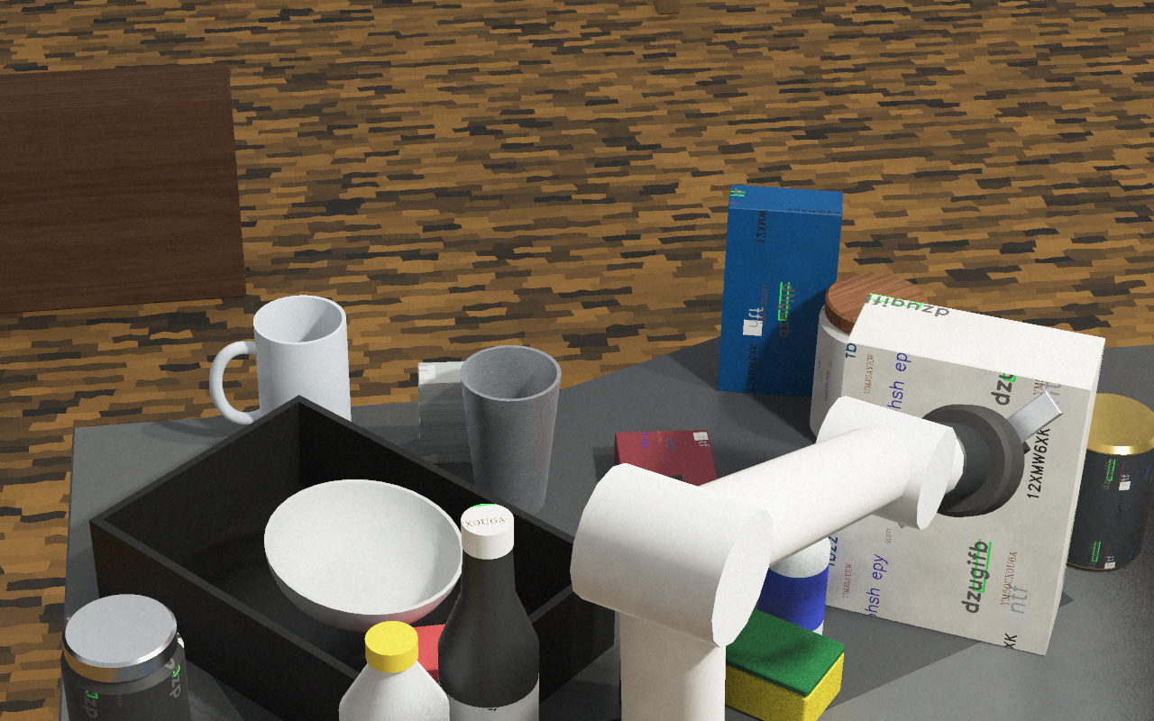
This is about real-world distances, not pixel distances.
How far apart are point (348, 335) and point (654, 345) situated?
0.435m

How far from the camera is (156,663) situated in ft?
4.256

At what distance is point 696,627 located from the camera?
85.7cm

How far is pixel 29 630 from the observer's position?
2628 millimetres

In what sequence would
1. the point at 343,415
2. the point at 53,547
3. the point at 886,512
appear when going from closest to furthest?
the point at 886,512 < the point at 343,415 < the point at 53,547

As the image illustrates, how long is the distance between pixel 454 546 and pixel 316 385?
21.4 centimetres

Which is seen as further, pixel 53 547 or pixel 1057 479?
pixel 53 547

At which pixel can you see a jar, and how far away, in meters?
(124,662), 1.286 meters

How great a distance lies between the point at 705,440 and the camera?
1.694m

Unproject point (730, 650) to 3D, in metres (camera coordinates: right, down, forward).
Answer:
(0.101, 0.191, 1.471)

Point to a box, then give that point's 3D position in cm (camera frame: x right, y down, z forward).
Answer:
[1001,549], at (28.4, 12.7, 149.8)

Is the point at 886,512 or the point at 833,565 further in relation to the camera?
the point at 833,565

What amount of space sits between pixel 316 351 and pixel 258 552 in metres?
0.155

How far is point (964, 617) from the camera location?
1539 millimetres

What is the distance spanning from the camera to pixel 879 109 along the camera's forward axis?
3790 mm

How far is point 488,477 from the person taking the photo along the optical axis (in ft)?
5.352

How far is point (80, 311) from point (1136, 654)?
2.026 m

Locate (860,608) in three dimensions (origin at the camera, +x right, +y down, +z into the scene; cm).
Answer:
(19.9, 17.4, 156.5)

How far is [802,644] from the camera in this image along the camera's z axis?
1476 millimetres
